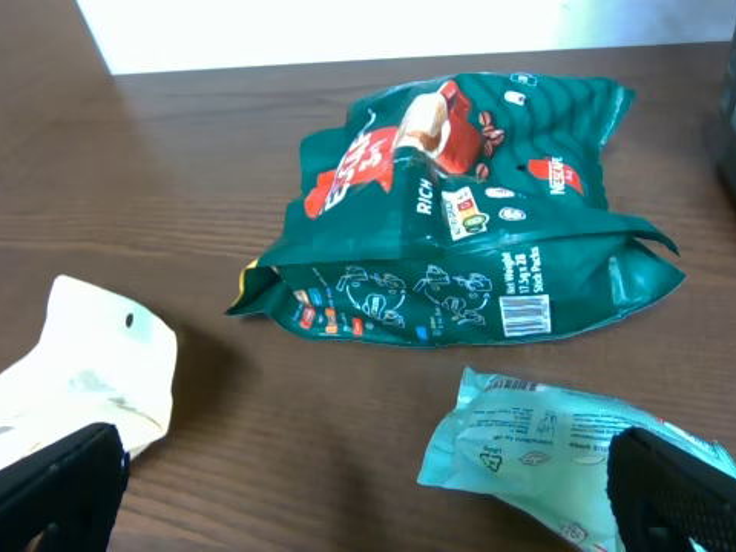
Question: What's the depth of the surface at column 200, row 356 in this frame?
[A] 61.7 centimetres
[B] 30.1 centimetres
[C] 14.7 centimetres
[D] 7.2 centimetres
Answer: [B]

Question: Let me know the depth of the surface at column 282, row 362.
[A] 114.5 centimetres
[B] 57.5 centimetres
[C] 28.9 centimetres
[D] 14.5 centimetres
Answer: [C]

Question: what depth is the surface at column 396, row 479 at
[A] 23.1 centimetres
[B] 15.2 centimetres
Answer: [A]

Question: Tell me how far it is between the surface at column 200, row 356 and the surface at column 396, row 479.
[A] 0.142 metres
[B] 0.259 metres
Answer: [A]

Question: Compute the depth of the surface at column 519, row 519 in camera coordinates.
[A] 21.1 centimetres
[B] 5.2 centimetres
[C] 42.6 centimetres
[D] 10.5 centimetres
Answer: [A]

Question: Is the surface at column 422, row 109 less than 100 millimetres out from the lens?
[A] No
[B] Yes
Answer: [A]

